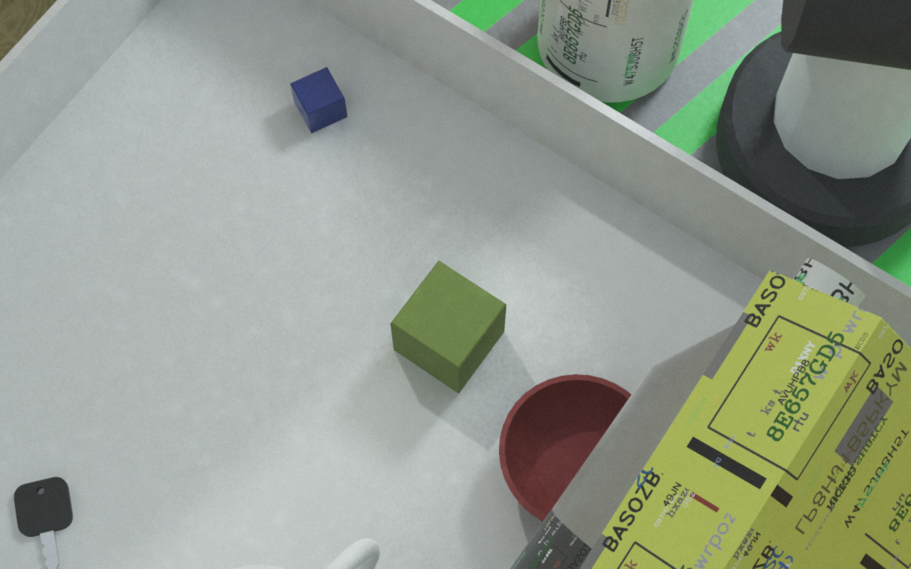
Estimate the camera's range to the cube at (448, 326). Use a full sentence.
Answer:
From the viewpoint of this photo, the cube at (448, 326) is 0.754 m away.
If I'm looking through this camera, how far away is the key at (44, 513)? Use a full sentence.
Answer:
The key at (44, 513) sits 0.759 m from the camera.
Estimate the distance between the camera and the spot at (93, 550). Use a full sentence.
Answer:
In this image, the depth of the spot at (93, 550) is roughly 0.755 m.
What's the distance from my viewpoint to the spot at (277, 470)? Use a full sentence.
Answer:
The spot at (277, 470) has a depth from the camera of 0.770 m.
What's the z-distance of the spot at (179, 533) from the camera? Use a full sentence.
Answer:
From the lens, the spot at (179, 533) is about 0.758 m away.
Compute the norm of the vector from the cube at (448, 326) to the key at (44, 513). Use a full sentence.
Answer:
In the real scene, the cube at (448, 326) and the key at (44, 513) are separated by 0.227 m, point to point.
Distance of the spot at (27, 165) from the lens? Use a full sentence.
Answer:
The estimated depth of the spot at (27, 165) from the camera is 0.836 m.
